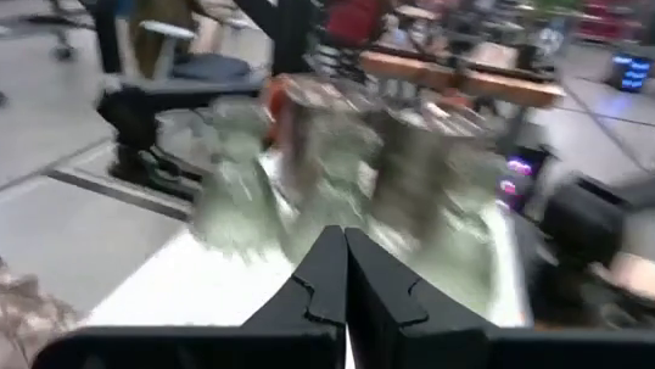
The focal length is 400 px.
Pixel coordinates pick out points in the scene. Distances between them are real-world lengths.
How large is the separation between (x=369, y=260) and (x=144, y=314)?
6.91 inches

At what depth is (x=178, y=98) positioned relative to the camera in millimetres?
545

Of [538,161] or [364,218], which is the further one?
[538,161]

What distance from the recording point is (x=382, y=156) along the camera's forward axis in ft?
0.859

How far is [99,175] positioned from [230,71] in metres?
0.941

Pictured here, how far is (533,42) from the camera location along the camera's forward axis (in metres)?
1.769

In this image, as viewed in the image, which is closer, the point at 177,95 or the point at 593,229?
the point at 593,229

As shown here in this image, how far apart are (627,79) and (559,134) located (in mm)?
2360

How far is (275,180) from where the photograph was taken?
10.89 inches

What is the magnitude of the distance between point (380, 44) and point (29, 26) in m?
3.127

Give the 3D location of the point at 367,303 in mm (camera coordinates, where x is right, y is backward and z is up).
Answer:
(8, -78, -23)

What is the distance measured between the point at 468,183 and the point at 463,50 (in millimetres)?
1436

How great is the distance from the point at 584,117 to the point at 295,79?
4636mm

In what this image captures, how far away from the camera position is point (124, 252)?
64.91 inches

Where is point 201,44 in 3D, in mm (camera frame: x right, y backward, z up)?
(-785, -2405, 872)

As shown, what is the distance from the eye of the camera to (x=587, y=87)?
16.467 feet

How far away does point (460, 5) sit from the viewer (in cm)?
156.9

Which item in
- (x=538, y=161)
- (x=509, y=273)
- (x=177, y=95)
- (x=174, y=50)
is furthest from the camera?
(x=174, y=50)

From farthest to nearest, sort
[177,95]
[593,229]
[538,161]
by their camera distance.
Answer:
[538,161], [177,95], [593,229]

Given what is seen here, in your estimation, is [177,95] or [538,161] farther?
[538,161]

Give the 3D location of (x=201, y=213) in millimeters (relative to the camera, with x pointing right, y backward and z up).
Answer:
(-89, -274, -20)

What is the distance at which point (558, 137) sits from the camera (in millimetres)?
3508

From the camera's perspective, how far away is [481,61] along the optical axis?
162.4cm
